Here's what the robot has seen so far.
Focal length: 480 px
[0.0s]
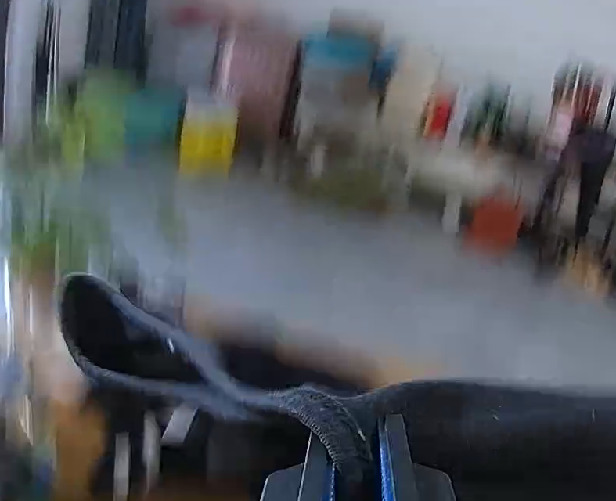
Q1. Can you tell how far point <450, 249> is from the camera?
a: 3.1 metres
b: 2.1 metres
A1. b

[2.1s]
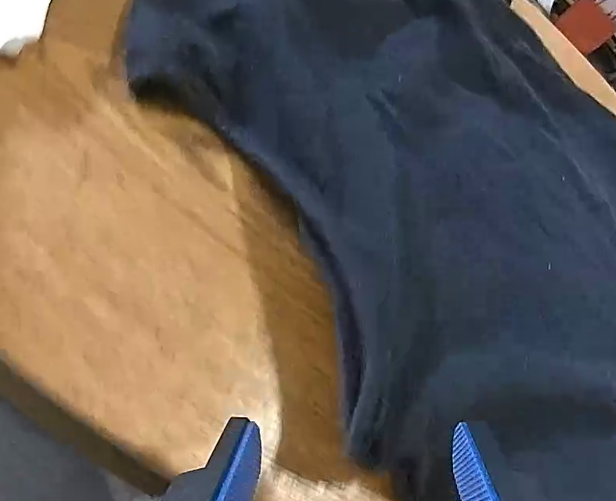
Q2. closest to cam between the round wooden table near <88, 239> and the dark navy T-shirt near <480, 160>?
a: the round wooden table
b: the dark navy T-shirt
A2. a

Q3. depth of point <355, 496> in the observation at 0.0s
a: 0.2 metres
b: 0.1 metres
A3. b

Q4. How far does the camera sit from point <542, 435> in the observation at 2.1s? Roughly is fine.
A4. 0.2 metres

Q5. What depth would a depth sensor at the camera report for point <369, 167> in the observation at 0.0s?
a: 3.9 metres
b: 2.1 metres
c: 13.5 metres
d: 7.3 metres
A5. b

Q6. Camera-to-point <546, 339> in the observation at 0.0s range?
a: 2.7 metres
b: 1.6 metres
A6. b

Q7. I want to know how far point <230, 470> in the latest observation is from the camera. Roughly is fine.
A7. 0.1 metres

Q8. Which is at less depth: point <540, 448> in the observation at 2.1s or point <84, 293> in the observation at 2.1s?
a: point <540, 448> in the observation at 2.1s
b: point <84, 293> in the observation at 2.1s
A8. b

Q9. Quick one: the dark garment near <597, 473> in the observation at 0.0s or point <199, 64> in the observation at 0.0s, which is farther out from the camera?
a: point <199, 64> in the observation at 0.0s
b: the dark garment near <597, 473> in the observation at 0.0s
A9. a

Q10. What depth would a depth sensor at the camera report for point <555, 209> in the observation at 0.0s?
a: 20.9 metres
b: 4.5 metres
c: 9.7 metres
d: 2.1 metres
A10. d

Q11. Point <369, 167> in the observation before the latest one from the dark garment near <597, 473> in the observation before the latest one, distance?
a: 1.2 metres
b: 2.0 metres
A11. b

